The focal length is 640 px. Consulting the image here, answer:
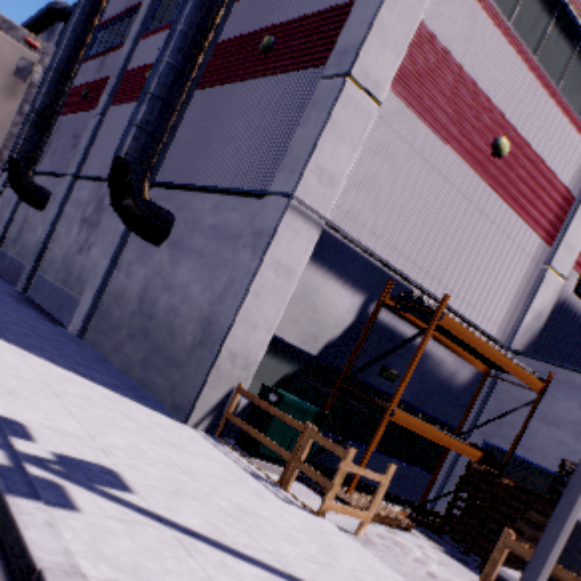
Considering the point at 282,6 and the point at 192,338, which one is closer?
the point at 192,338

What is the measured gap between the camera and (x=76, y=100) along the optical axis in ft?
104

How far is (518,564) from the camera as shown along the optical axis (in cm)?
1147

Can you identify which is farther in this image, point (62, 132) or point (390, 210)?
point (62, 132)

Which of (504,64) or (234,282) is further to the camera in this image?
(504,64)

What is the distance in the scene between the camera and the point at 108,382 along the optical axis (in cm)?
1345

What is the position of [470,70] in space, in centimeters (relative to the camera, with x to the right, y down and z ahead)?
(401, -463, 1509)

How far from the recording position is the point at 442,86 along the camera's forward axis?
1474cm

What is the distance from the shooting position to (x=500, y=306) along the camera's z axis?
17.0 meters

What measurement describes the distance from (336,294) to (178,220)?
529cm

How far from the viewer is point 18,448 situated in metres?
6.52

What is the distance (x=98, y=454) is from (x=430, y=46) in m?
11.0

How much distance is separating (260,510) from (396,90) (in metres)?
9.41

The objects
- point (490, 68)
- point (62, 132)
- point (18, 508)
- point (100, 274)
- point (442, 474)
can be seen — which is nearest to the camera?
point (18, 508)

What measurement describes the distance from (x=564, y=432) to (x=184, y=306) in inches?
379

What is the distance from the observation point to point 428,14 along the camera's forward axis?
46.7 feet

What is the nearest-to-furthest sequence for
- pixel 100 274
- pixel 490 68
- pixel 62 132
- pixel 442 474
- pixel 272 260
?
pixel 272 260, pixel 490 68, pixel 442 474, pixel 100 274, pixel 62 132

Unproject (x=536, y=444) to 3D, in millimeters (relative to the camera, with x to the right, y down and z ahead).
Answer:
(6244, 3909, 15403)

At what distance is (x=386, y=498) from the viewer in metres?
14.3

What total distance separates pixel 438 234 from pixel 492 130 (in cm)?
271

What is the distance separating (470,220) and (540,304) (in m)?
3.64

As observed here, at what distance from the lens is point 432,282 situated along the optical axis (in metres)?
15.5

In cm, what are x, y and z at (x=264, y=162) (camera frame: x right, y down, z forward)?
(-51, -262, 1486)
